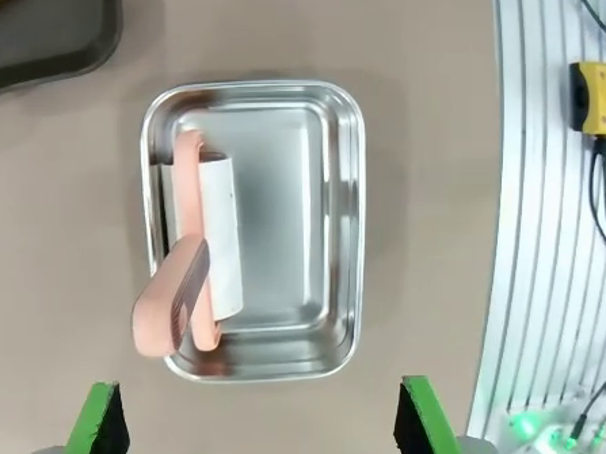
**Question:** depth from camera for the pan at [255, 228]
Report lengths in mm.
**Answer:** 341 millimeters

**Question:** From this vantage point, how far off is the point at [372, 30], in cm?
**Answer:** 32.3 centimeters

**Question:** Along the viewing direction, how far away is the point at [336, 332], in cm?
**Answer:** 33.4 centimeters

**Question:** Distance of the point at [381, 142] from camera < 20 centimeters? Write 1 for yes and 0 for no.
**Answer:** 0

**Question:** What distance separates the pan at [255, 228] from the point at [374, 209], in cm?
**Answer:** 8.6 centimeters

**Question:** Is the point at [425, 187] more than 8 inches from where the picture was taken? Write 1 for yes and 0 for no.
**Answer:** 1

